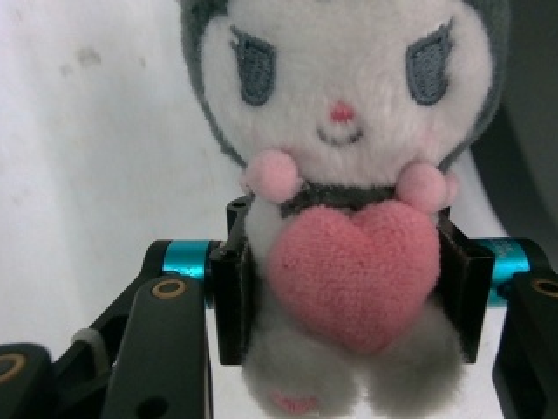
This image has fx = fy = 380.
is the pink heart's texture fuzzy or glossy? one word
fuzzy
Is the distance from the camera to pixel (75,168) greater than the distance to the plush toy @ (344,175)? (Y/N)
Y
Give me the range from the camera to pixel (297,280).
~7 centimetres
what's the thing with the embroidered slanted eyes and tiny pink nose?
a plush character toy
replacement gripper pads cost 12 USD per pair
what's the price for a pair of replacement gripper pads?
12 USD
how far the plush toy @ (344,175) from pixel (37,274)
~13 centimetres
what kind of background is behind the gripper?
A plain whitish surface with a few faint smudges, and a dark area at the right.
